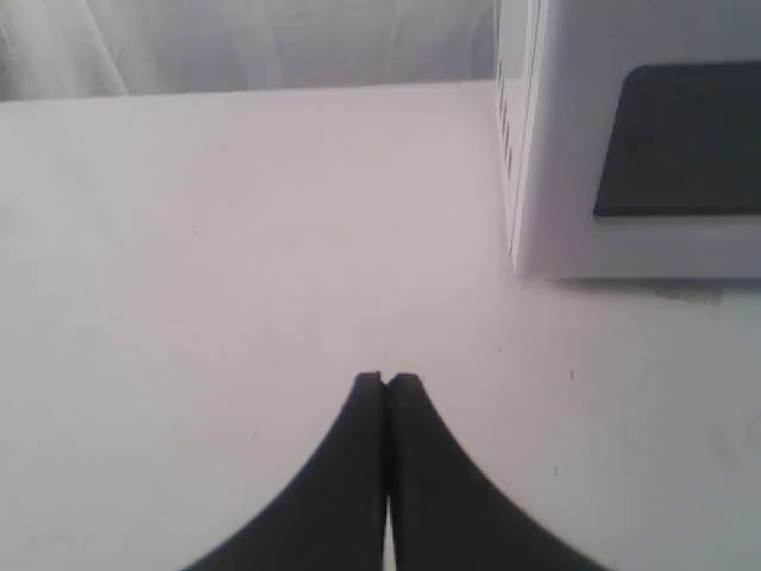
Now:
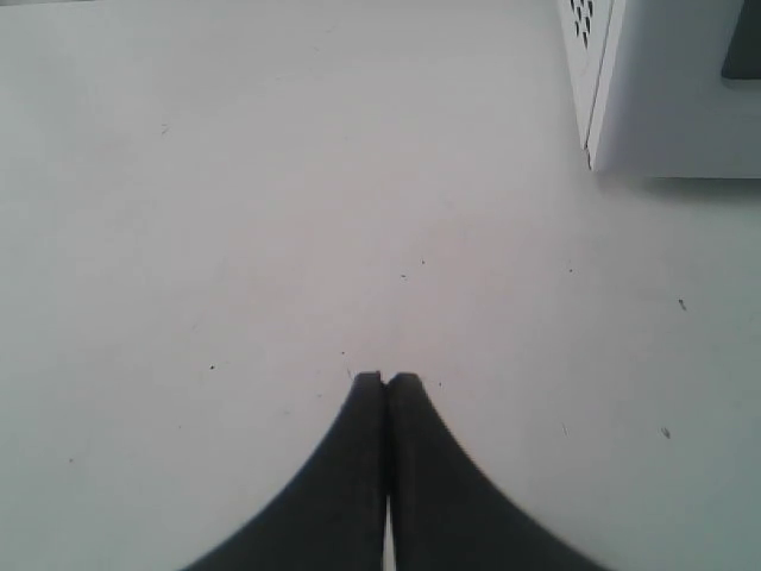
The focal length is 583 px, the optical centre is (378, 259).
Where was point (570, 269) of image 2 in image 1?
[499, 353]
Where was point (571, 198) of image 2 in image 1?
[502, 295]
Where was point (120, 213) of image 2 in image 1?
[172, 312]
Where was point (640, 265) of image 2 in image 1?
[546, 349]
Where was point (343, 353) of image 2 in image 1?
hidden
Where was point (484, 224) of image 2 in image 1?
[441, 317]
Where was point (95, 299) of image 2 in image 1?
[166, 385]
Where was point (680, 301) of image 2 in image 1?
[571, 373]
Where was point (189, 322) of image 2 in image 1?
[237, 401]
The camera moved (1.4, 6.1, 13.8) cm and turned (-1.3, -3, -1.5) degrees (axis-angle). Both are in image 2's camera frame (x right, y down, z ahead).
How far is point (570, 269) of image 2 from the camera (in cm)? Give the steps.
Same point in image 1: (499, 353)
Lens distortion: small
Without the rotation = (499, 353) rotated by (1.3, 3, 1.5) degrees = (528, 344)
Shift in y = 344 − 269 = 75 px
Pixels from centre = 344 − 259 = 85 px
Depth = (focal length × move down − pixels from centre × move ahead) / shift = (583 × 6.1 − 85 × 13.8) / 75 = (3556.3 − 1173) / 75 = 2383.3 / 75 = 31.8 cm
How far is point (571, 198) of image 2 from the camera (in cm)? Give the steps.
Same point in image 1: (502, 295)
Lens distortion: small
Without the rotation = (502, 295) rotated by (1.3, 3, 1.5) degrees = (533, 286)
Shift in y = 286 − 198 = 88 px
Pixels from centre = 286 − 259 = 27 px
Depth = (focal length × move down − pixels from centre × move ahead) / shift = (583 × 6.1 − 27 × 13.8) / 88 = (3556.3 − 372.6) / 88 = 3183.7 / 88 = 36.2 cm
